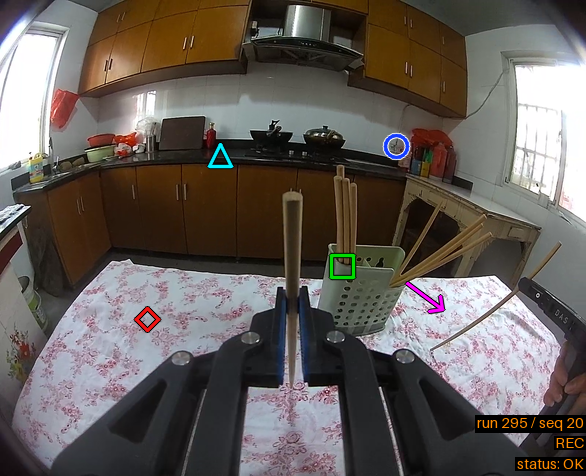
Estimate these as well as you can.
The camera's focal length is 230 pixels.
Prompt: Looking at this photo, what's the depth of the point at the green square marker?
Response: Looks like 28.6 centimeters.

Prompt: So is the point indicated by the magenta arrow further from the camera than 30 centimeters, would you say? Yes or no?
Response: yes

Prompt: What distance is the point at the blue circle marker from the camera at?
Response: About 187.0 centimeters from the camera.

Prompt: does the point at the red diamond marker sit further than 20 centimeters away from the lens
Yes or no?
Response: yes

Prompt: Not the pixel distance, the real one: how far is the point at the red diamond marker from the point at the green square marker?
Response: Somewhere around 33.3 centimeters.

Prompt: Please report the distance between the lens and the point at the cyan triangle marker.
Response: Around 139.8 centimeters.

